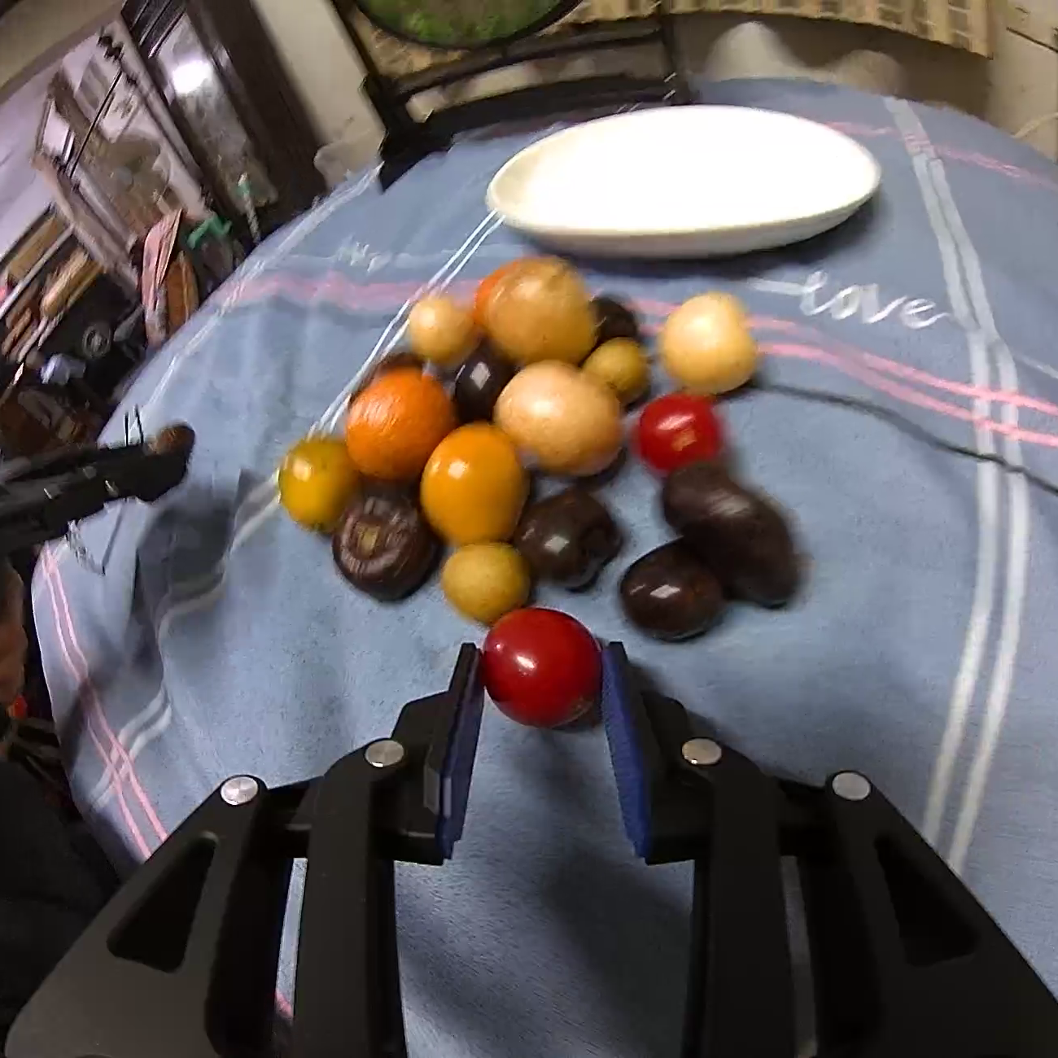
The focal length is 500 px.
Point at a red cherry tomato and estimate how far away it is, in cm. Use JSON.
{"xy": [540, 659], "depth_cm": 11.6}
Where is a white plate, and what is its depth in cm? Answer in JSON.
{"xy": [671, 181], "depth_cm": 27.7}
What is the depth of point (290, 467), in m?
0.189
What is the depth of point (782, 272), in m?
0.204
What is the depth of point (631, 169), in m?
0.301
